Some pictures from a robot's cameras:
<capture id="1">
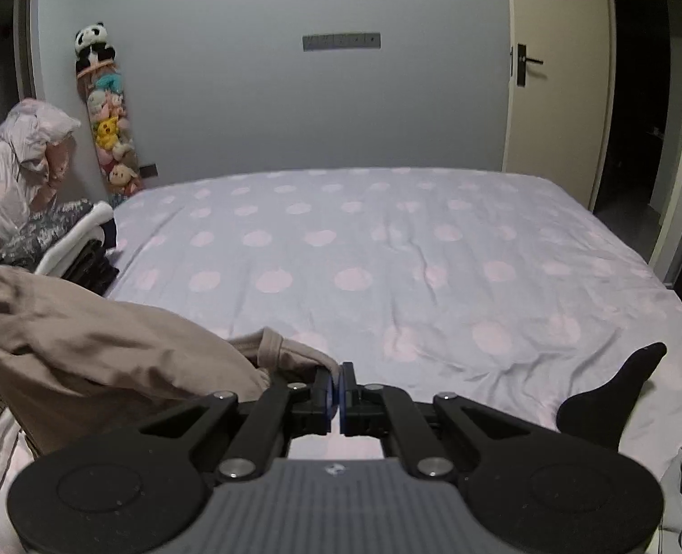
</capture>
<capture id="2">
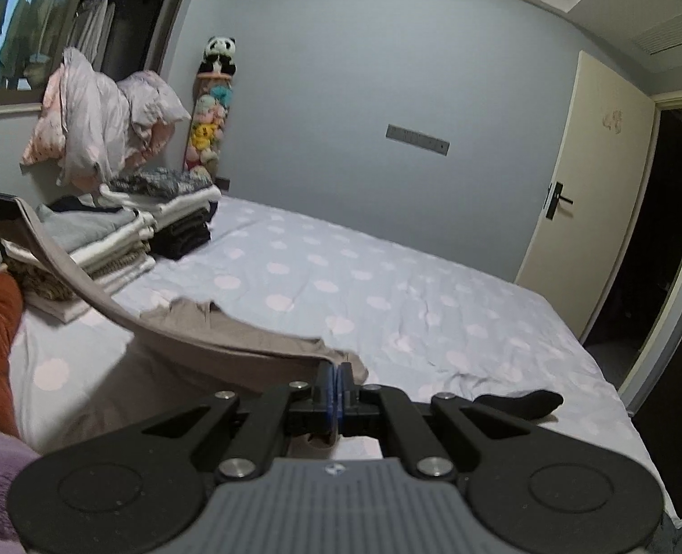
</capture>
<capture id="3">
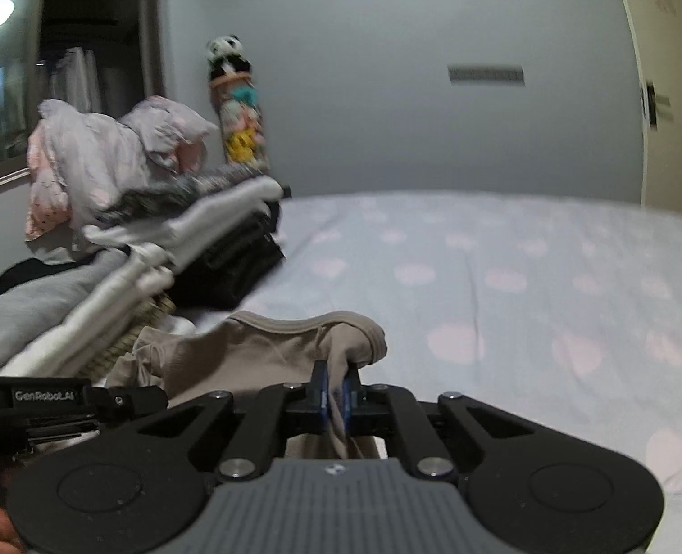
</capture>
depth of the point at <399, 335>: 15.7 inches
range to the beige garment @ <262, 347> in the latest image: 6.7 inches
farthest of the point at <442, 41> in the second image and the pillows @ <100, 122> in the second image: The point at <442, 41> in the second image
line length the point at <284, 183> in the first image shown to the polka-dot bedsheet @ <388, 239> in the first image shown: 19.9 inches
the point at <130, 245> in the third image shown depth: 16.5 inches
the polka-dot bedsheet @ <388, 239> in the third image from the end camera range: 29.7 inches
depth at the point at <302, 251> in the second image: 45.8 inches
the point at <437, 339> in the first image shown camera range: 19.7 inches
